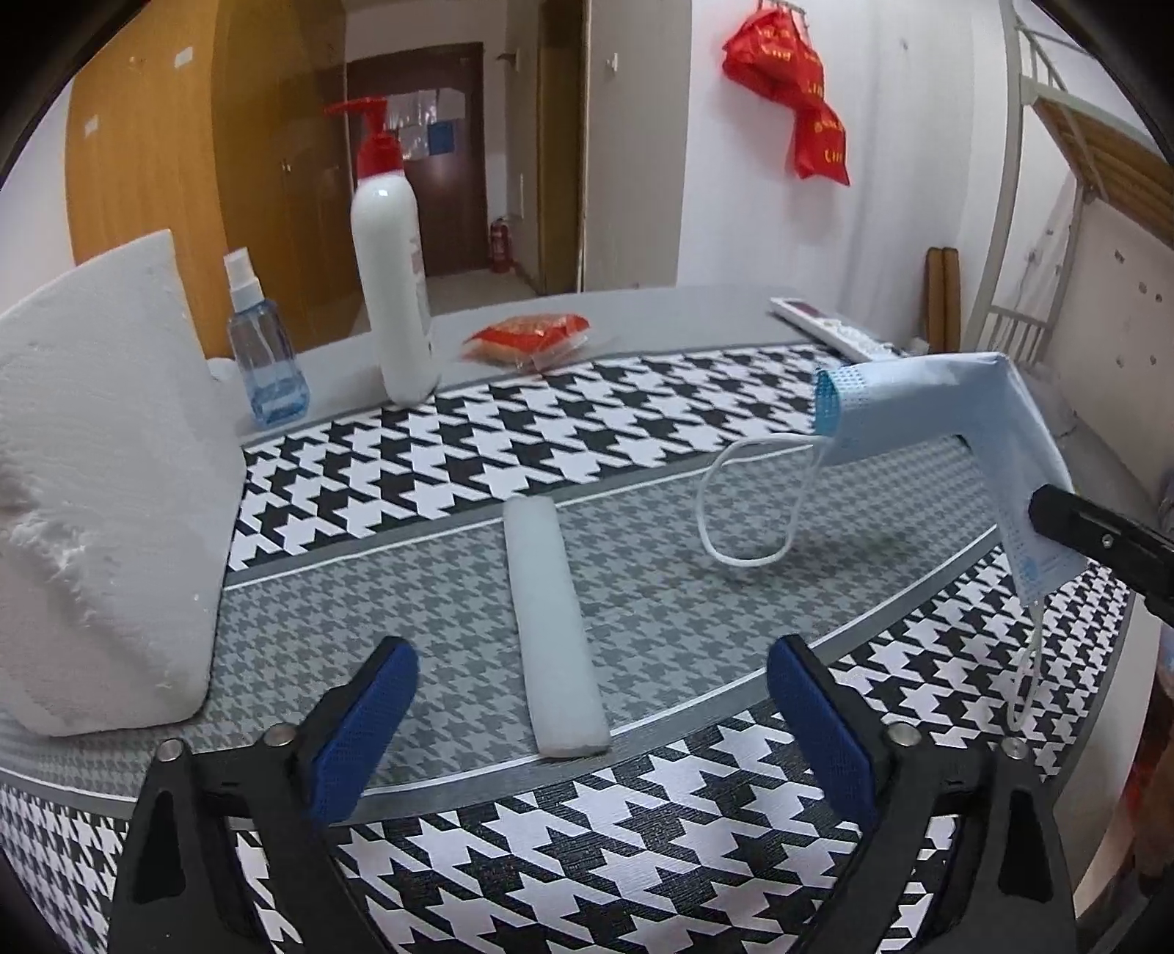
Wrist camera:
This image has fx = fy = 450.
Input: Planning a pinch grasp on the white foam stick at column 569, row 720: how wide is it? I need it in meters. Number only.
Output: 0.02
